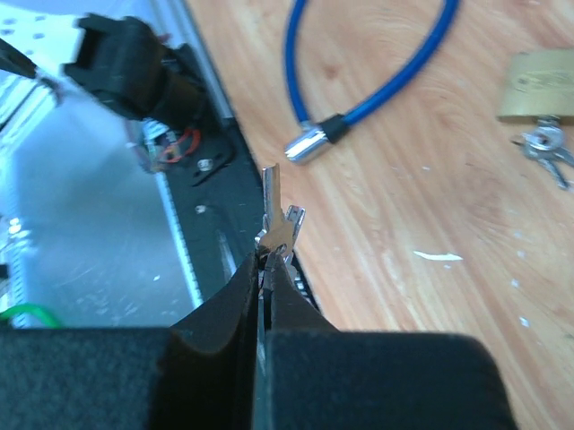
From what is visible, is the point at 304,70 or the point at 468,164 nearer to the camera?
the point at 468,164

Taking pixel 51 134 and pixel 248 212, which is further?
pixel 51 134

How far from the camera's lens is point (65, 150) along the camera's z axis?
632mm

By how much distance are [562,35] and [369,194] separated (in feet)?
0.603

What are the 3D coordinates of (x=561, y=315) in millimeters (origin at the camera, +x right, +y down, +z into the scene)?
(181, 67, 255)

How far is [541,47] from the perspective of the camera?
0.955 feet

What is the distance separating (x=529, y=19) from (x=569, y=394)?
272 mm

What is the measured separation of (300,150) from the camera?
36.3cm

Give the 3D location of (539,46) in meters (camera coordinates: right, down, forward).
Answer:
(0.192, -0.129, 0.292)

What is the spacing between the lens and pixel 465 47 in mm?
321

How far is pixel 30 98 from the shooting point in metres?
0.744

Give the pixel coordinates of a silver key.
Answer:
[272, 212]

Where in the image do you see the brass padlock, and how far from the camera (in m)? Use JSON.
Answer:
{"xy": [564, 83], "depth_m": 0.264}

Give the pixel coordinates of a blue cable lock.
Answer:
(384, 96)

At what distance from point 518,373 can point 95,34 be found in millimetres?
444

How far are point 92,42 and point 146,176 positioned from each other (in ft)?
0.612

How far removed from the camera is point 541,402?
252mm

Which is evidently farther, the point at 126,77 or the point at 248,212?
the point at 248,212

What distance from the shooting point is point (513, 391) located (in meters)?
0.261

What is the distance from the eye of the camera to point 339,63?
0.384m
